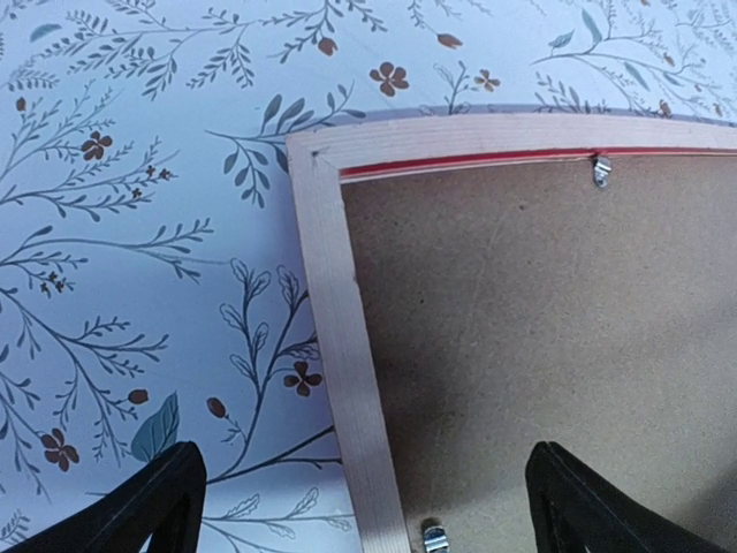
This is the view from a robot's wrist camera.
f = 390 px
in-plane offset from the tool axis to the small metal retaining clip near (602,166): Right by 0.103 m; up by 0.066 m.
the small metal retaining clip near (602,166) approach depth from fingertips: 0.089 m.
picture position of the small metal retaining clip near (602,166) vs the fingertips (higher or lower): Higher.
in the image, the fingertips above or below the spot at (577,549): Above.
